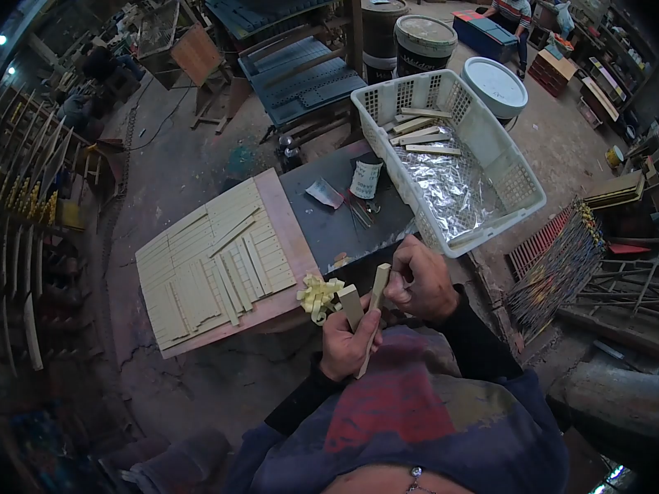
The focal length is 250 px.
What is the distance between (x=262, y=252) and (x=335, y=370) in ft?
1.467

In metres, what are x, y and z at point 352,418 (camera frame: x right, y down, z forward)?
(0.026, 0.183, 0.224)

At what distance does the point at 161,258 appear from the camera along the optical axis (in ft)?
2.370

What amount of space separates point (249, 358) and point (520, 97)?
210.1 cm

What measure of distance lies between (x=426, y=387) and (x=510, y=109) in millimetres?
1100

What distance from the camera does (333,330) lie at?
0.299m

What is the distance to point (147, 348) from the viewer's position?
5.349 feet

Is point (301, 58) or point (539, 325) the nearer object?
point (301, 58)

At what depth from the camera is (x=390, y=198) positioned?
67.5cm

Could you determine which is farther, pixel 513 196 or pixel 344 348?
pixel 513 196

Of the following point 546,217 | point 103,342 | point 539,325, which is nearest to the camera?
point 539,325

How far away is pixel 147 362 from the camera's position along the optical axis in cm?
162.9

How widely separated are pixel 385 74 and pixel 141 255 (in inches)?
71.06

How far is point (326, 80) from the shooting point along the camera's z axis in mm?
878

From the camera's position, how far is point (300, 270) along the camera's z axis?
65.8 centimetres

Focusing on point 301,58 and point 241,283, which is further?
point 301,58

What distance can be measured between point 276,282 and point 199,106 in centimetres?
237.1

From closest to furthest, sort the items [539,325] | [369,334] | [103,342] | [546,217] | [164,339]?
1. [369,334]
2. [164,339]
3. [539,325]
4. [546,217]
5. [103,342]

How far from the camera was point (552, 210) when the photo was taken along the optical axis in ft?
4.349

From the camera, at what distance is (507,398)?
0.189 metres

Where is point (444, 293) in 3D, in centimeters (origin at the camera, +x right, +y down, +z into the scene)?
(13.0, 5.2, 26.3)

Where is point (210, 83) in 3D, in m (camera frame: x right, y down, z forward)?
(-1.199, -1.684, 1.980)

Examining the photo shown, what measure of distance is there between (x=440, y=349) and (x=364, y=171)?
1.627ft
